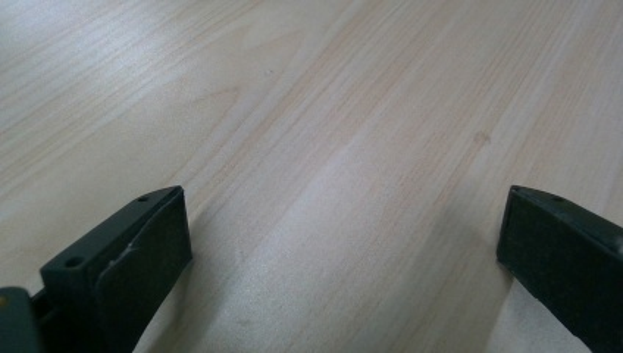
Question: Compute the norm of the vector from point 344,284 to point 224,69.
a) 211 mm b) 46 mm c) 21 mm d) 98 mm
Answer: d) 98 mm

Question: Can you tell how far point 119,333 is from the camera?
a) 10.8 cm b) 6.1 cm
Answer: b) 6.1 cm

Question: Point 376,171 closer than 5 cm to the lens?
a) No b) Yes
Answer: a) No

